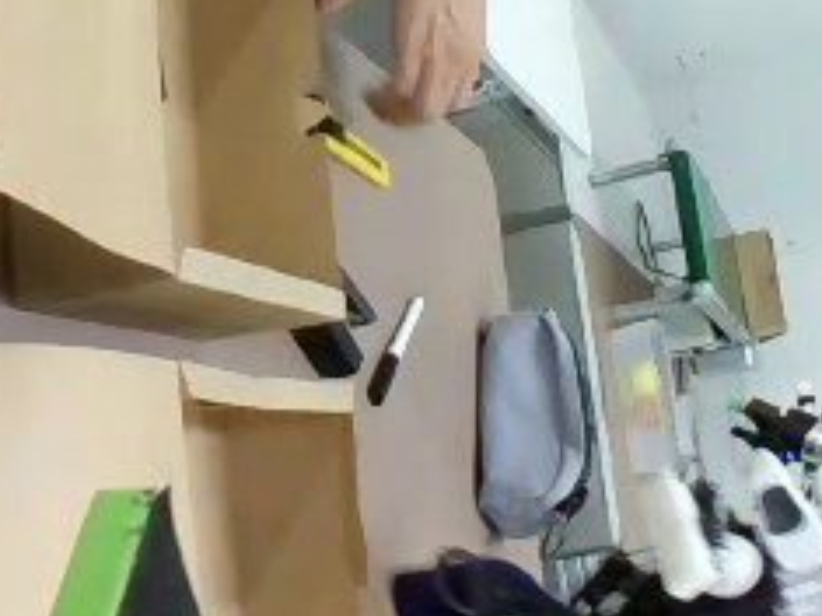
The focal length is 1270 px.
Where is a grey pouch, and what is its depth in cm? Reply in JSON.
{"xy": [536, 442], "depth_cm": 113.7}
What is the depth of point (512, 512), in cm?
110.4
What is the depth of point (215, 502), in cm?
66.3
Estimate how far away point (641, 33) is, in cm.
387.7
